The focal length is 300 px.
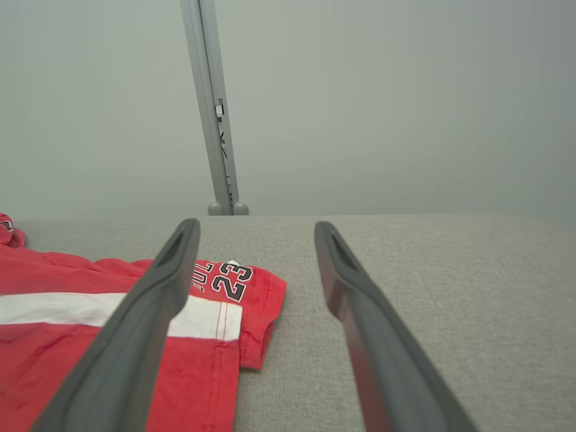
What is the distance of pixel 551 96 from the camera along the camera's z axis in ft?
1.968

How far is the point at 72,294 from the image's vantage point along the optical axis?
0.229 m

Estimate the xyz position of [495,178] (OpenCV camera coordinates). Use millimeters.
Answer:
(463, -84, 688)

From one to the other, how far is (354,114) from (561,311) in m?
0.493

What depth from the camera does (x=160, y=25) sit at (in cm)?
58.2

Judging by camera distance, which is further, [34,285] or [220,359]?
[34,285]

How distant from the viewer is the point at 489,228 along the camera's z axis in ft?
1.313

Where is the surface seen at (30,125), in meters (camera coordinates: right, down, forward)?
(-0.679, -0.240, 0.699)

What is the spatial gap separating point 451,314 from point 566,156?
2.072 ft

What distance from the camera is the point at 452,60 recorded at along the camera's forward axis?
583mm

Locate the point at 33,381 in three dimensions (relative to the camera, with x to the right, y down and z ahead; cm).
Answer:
(-18.2, 11.9, 18.8)

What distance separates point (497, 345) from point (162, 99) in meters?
0.719

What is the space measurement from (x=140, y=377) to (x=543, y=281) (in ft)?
1.214

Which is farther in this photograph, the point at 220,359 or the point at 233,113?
the point at 233,113

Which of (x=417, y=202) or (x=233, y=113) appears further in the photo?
(x=417, y=202)

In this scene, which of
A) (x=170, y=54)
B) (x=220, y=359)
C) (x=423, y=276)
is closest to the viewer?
(x=220, y=359)

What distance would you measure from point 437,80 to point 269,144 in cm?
36.6

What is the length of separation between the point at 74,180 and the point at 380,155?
817 mm

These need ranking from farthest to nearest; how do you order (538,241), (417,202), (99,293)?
(417,202) > (538,241) > (99,293)

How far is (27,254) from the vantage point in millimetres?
277

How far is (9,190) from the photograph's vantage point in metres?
0.803

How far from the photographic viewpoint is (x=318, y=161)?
2.296ft

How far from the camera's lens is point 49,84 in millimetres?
648
